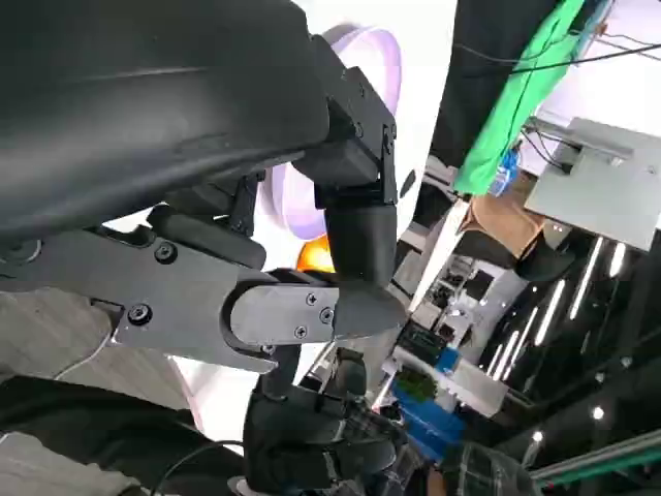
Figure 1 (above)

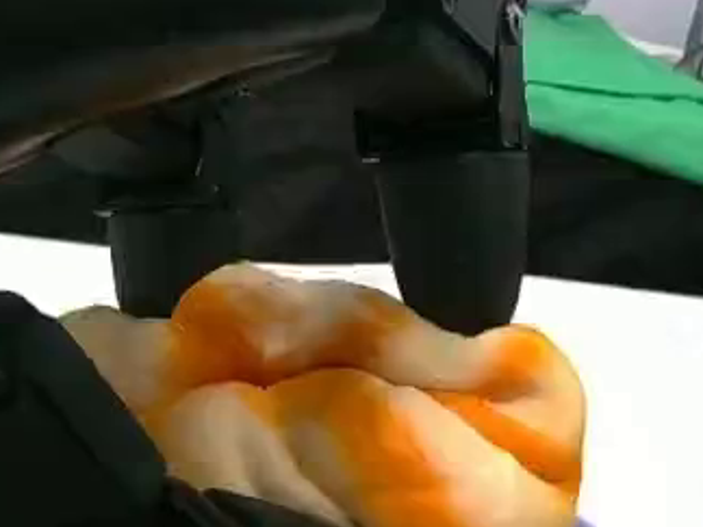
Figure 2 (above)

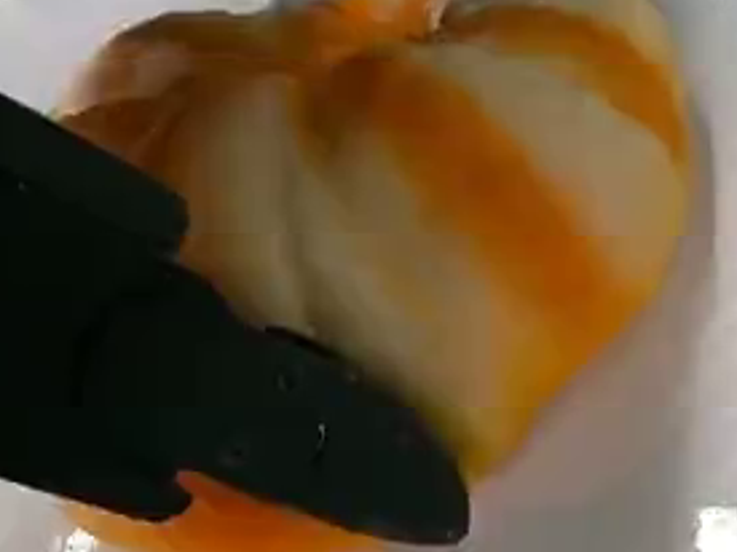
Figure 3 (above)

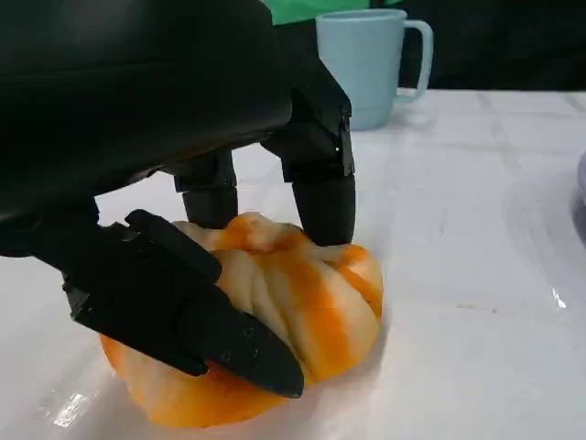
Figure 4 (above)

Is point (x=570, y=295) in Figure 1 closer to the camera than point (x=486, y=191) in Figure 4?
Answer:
no
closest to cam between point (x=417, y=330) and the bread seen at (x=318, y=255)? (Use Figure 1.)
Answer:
the bread seen at (x=318, y=255)
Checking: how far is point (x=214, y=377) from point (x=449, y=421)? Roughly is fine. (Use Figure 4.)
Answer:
8 cm
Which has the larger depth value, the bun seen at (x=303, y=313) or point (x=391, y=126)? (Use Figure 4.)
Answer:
point (x=391, y=126)
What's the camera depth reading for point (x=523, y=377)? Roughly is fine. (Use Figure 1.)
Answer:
542 cm
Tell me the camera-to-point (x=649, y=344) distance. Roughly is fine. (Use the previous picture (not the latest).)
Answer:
15 cm
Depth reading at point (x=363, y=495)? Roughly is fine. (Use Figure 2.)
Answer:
11 cm
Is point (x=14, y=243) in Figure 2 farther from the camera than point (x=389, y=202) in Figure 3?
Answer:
yes
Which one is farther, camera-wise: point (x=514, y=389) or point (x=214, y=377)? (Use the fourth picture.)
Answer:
point (x=514, y=389)
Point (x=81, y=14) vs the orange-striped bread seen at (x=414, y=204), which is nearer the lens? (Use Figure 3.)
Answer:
the orange-striped bread seen at (x=414, y=204)
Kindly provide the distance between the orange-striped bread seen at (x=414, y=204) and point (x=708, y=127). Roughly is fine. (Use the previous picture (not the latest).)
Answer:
6 cm
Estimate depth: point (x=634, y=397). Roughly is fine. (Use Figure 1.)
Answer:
327 cm
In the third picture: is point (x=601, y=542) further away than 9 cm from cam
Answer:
yes
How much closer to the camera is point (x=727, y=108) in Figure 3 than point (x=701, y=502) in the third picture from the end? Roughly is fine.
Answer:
18 cm
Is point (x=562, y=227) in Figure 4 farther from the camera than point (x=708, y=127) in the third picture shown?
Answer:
yes
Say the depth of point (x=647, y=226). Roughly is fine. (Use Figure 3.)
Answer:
15 cm
